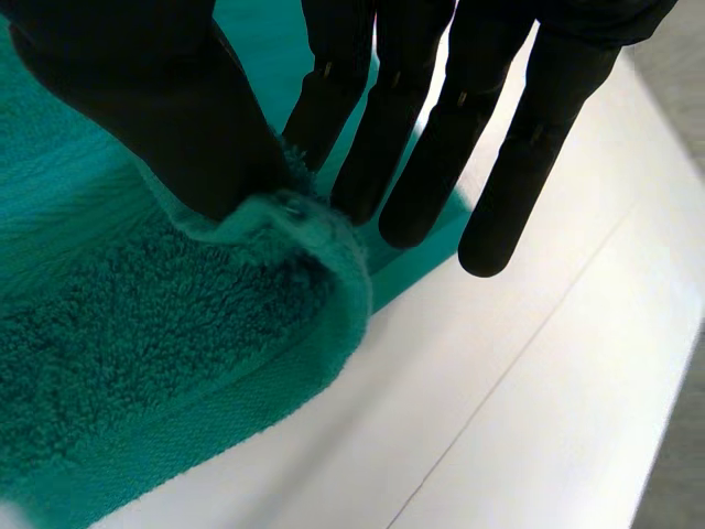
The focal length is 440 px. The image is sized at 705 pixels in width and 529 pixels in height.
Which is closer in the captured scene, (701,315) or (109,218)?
(109,218)

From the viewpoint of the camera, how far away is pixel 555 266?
0.292 metres

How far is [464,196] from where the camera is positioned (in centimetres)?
26.7

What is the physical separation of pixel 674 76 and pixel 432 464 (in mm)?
493

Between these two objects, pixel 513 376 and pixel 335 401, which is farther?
pixel 513 376

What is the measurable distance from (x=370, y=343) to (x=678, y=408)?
26.2 centimetres

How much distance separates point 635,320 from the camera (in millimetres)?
321

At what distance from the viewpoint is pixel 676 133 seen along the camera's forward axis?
1.582ft

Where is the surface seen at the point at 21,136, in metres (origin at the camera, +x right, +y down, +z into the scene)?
(-0.124, -0.047, 0.163)

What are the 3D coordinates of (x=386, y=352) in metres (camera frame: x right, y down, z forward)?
(0.019, 0.046, 0.221)

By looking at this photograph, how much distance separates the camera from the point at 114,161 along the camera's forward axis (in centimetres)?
17.0

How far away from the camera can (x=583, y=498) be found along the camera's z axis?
0.873 ft

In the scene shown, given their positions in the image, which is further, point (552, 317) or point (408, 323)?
point (552, 317)

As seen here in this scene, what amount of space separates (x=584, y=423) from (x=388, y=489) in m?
0.143

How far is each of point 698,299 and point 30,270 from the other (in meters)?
0.481

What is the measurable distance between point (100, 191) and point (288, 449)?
0.135 m

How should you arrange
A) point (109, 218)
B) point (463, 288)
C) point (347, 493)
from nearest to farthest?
point (109, 218) < point (347, 493) < point (463, 288)

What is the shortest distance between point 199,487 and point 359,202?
0.139 m

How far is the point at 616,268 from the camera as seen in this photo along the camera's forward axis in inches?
12.95

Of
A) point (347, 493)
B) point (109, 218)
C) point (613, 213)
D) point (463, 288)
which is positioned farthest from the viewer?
point (613, 213)

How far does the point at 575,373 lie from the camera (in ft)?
0.907

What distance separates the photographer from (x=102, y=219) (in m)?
0.165

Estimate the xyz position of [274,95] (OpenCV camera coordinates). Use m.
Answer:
(-0.037, -0.082, 0.216)
